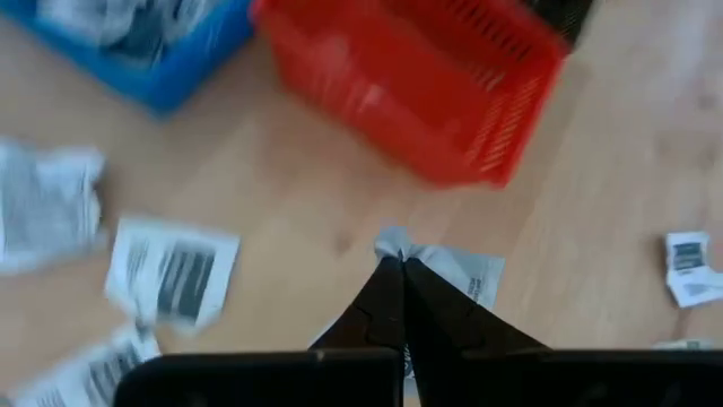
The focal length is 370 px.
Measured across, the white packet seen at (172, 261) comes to 5.4 cm.
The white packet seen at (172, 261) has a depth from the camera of 17.9 cm.
